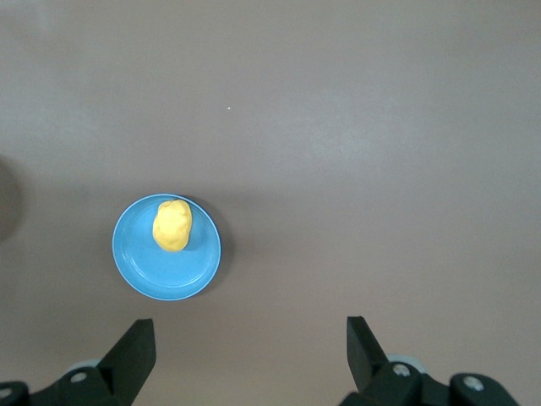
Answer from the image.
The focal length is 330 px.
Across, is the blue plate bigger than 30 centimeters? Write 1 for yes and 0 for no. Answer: 0
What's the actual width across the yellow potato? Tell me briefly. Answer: Around 6.5 centimeters, I'd say.
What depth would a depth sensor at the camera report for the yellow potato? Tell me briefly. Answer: Close to 54.9 centimeters.
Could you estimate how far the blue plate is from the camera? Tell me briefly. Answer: Maybe 61.1 centimeters.
